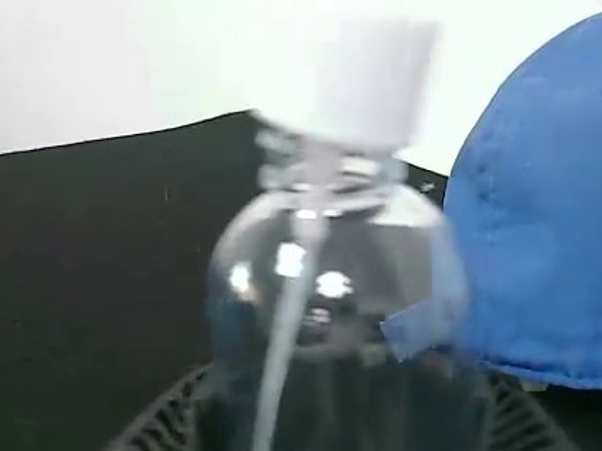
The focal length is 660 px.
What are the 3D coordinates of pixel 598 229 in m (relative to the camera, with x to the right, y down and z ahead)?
(0.090, 0.001, 0.197)

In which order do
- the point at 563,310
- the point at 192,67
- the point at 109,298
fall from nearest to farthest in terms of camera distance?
the point at 563,310
the point at 109,298
the point at 192,67

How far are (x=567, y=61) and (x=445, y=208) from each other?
0.064 m

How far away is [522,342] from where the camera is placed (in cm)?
20.4

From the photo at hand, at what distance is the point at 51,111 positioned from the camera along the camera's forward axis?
2.444ft

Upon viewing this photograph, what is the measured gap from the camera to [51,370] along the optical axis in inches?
7.99

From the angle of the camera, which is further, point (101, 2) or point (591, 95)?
point (101, 2)

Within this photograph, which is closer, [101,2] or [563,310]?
[563,310]

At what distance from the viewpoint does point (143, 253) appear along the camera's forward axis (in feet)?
0.894

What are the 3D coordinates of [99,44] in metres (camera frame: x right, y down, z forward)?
(-0.189, -0.170, 0.644)

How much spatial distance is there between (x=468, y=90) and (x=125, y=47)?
33.3cm

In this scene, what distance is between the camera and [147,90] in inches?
24.73

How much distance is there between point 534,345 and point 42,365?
6.01 inches

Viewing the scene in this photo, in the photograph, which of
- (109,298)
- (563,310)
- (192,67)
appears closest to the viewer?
(563,310)

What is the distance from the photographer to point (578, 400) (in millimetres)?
198

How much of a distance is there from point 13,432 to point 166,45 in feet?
1.514

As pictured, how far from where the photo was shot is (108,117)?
0.684 meters

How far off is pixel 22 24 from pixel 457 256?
0.627 metres

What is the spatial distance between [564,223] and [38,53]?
64.5cm

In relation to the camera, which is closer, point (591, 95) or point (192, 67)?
point (591, 95)

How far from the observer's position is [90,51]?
25.85 inches

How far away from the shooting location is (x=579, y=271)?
0.198 meters

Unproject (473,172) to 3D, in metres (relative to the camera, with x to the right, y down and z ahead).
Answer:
(0.061, -0.019, 0.231)
